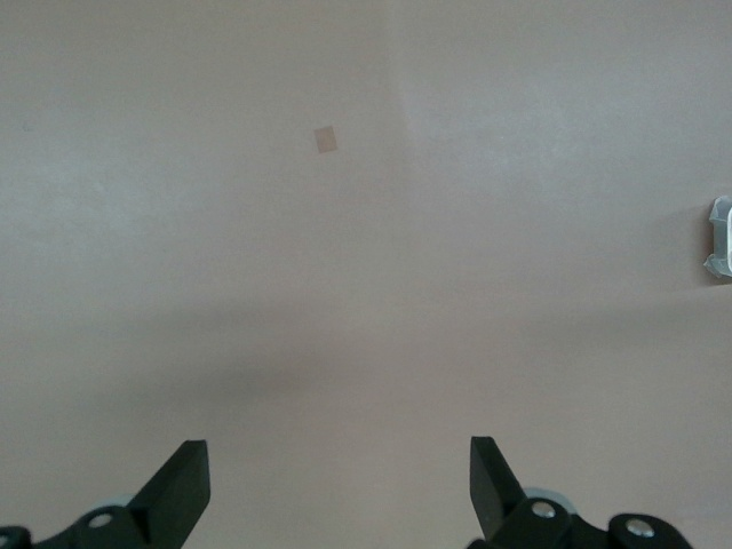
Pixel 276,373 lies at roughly 59 cm from the camera.
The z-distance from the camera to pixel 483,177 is 55 cm.
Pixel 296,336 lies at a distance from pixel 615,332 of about 42 cm.
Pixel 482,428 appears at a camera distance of 60 cm.
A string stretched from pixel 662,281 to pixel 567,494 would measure 32 cm.
